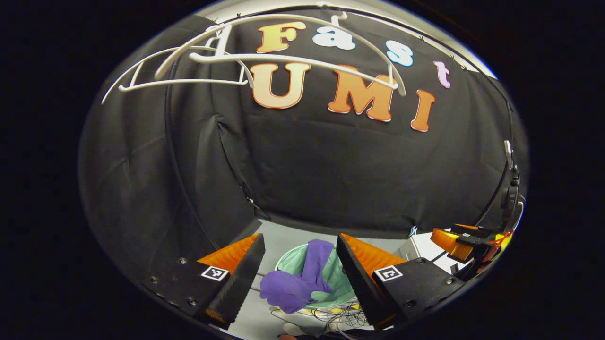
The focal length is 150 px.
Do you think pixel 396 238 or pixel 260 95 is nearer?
pixel 260 95

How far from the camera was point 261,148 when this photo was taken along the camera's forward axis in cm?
77.1

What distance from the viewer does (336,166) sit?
75.1 centimetres

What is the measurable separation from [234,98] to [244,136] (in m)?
0.241

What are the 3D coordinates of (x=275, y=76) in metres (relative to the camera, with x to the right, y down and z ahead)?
(-0.117, -0.495, 0.550)

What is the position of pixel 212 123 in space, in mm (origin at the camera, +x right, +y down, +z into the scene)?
(-465, -297, 659)

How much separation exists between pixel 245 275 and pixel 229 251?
0.084 feet

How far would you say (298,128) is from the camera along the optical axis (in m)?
0.673

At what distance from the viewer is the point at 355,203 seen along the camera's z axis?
2.872 feet

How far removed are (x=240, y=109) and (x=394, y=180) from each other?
93.7 centimetres

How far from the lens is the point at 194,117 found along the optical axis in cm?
54.4

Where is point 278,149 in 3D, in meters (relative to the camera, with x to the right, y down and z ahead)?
(-0.115, -0.134, 0.756)

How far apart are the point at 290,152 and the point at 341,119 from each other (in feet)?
1.011

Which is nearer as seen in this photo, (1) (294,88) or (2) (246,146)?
(1) (294,88)

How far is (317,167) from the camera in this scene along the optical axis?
77.4 centimetres

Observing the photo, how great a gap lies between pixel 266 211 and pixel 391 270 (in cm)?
108.3

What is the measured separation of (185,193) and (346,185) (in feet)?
2.708

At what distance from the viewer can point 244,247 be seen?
0.106 m

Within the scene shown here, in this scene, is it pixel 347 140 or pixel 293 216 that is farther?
pixel 293 216

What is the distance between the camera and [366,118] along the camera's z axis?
0.605 metres

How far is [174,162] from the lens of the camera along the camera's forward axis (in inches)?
18.75
